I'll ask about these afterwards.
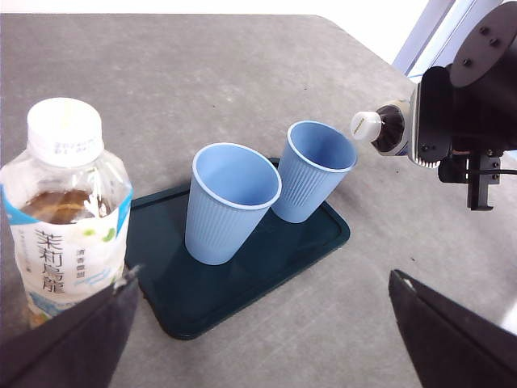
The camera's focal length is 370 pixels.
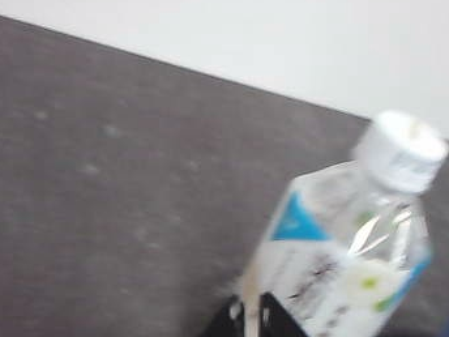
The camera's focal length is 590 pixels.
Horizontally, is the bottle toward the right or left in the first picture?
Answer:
left
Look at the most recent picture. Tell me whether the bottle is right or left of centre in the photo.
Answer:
right
